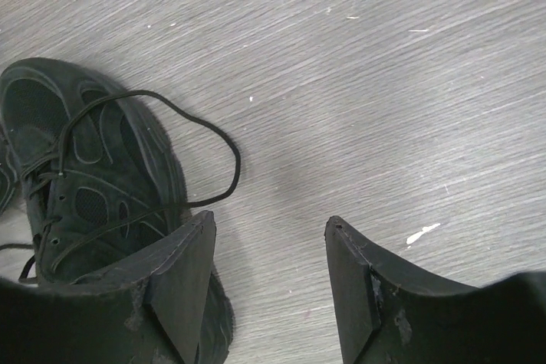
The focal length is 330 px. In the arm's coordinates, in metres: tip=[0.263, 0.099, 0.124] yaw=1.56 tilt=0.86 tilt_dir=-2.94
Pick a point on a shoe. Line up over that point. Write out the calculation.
Shoe: pixel (103, 184)
Going straight down, the gripper lands at: (306, 200)
Offset right in the picture ~ -0.126 m
Offset up in the picture ~ 0.014 m
Picture right, in the arm's axes = (cos(yaw), sin(yaw)) = (cos(1.56), sin(1.56)) = (0.011, 1.000)
Picture up, in the arm's axes = (-sin(yaw), cos(yaw)) = (-1.000, 0.011)
Move = offset right * picture right + offset up * picture up = -0.126 * (0.011, 1.000) + 0.014 * (-1.000, 0.011) = (-0.015, -0.126) m
New position = tip + move = (0.263, 0.099) + (-0.015, -0.126) = (0.248, -0.027) m
Length of the move = sqrt((-0.015)**2 + (-0.126)**2) = 0.127 m
Lined up before moving (within 0.02 m)? 0.127 >= 0.02, so no
